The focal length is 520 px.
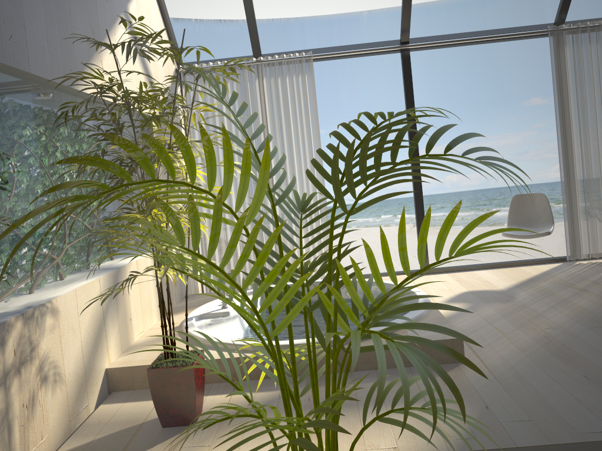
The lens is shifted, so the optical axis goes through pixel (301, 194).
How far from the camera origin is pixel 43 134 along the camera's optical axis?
7.78 ft

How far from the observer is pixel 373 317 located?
114 centimetres

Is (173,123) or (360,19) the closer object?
(173,123)

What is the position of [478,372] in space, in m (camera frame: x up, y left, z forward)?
(-0.30, -0.30, 0.87)

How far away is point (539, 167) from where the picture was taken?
14105 mm

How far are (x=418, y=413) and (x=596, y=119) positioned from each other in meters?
3.56

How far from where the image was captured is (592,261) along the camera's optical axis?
464 cm

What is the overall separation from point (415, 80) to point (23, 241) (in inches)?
584

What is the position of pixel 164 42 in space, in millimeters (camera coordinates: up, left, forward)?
(712, 640, 2438)

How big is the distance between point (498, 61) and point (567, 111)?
10.5m

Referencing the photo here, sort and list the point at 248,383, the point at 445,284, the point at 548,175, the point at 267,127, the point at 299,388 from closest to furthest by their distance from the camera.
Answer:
the point at 248,383, the point at 299,388, the point at 445,284, the point at 267,127, the point at 548,175

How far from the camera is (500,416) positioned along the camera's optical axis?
6.63ft

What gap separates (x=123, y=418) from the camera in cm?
234

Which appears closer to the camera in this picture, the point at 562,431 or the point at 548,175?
the point at 562,431

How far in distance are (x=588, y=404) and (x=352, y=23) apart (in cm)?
1402

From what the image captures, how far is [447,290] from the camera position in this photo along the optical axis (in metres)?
4.10

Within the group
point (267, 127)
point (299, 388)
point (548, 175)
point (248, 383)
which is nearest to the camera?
point (248, 383)

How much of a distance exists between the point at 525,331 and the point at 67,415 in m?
2.40

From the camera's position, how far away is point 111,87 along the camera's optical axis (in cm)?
201

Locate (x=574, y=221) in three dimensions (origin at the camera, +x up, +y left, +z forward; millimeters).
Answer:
(-244, -2433, 4628)

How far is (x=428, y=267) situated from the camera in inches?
40.0

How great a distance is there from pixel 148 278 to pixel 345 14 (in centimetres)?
1296
